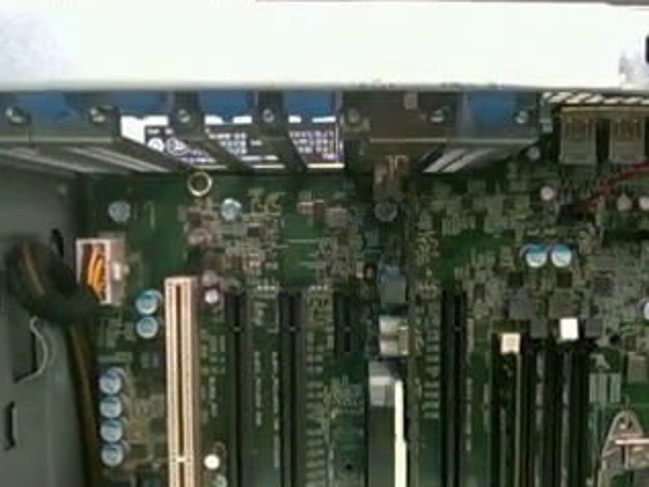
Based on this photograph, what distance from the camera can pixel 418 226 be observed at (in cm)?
30.6

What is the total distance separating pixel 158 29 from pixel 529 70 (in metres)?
0.07

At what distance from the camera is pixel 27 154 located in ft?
0.75

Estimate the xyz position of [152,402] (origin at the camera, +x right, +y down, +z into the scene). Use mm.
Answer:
(-65, 61, 308)

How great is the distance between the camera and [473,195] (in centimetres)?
30.5

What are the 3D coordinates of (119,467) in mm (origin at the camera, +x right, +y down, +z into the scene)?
(-78, 86, 308)

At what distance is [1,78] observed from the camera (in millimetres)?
159

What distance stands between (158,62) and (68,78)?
0.02 m

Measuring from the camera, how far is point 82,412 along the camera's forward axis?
30.8 cm

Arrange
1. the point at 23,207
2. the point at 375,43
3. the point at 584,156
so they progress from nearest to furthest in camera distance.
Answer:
the point at 375,43 < the point at 23,207 < the point at 584,156

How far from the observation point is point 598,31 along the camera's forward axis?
6.12 inches

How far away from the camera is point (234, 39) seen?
0.517ft

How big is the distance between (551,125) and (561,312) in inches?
2.74

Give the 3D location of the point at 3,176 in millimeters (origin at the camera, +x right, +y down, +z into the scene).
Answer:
(-97, -20, 251)

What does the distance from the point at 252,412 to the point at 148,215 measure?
8.4 centimetres

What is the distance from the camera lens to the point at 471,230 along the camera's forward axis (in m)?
0.31

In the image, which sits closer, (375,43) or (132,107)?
(375,43)

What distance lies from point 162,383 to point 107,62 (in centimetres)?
17.5

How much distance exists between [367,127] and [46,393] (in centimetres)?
15.7

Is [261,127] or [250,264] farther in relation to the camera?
[250,264]

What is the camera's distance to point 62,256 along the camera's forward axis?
0.992 feet

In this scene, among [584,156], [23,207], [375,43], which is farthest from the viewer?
[584,156]
